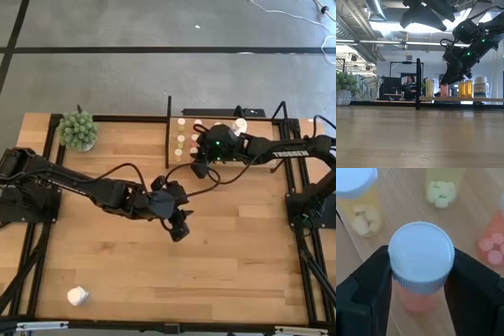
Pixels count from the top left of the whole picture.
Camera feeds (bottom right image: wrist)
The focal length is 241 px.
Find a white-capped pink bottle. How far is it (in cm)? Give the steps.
Location: (420, 265)
Edge pixels: (391, 267), (451, 267)
Size in the image = 451 − 391 = 60 px
Physical size ≈ 2.2 cm
Distance = focal length × physical size ÷ size in the image = 241 × 2.2 ÷ 60 = 8.8 cm
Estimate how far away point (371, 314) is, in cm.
5.8
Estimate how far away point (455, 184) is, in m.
0.150
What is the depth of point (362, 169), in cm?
11.0
